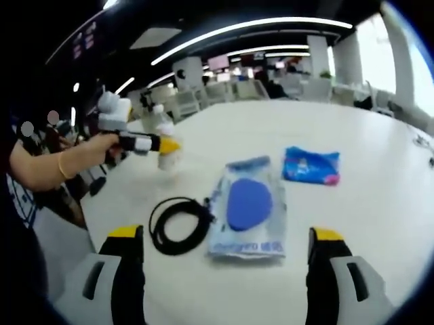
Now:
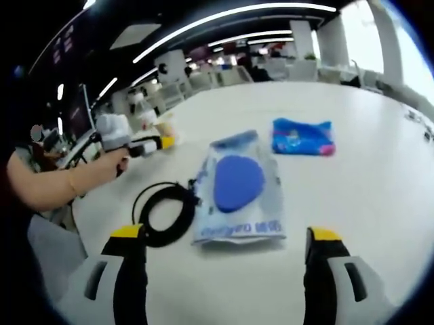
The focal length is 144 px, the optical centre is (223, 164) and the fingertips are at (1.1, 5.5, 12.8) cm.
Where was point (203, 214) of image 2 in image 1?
[216, 230]
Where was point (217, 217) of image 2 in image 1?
[228, 234]
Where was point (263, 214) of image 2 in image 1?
[269, 236]
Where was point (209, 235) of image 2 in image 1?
[221, 250]
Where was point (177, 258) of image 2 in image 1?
[190, 268]
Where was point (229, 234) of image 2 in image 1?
[239, 250]
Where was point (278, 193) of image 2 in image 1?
[283, 218]
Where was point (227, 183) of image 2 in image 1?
[239, 204]
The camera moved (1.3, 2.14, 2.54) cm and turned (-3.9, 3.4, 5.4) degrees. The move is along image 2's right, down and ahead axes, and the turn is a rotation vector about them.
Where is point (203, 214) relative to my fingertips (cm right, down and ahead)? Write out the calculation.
Match in image 1: (216, 230)
Lens distortion: too large to triangulate
Estimated depth ≈ 17.8 cm
Right of the camera ≈ -2.6 cm
Down from the camera ≈ 6.4 cm
Offset = (right, down, depth) - fingertips = (-2.6, 6.4, 17.8) - (1.1, 5.5, 12.8) = (-3.7, 0.9, 5.0) cm
Between the fingers? no
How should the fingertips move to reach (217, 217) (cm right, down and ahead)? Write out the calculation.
Match in image 1: (228, 234)
Lens distortion: small
Without the rotation = (228, 234) rotated by (3.9, -3.4, -5.4) degrees = (225, 222)
Parallax in x = 225 - 217 = 8 px, too small to triangulate
Estimated depth ≈ 17.5 cm
Right of the camera ≈ -0.8 cm
Down from the camera ≈ 6.6 cm
Offset = (right, down, depth) - fingertips = (-0.8, 6.6, 17.5) - (1.1, 5.5, 12.8) = (-1.9, 1.1, 4.7) cm
Between the fingers? no
